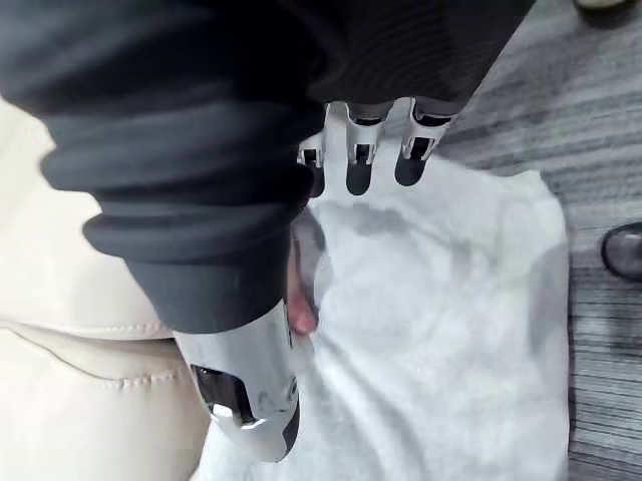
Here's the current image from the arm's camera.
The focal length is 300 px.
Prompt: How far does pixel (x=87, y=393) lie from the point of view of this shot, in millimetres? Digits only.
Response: 199

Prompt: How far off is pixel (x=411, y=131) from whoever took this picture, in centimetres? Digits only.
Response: 14.5

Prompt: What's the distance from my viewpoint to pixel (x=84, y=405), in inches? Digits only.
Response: 7.8

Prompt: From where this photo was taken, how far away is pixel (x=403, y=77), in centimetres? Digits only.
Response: 6.7

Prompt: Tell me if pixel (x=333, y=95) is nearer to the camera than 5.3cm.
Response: no

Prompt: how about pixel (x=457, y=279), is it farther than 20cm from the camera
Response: yes

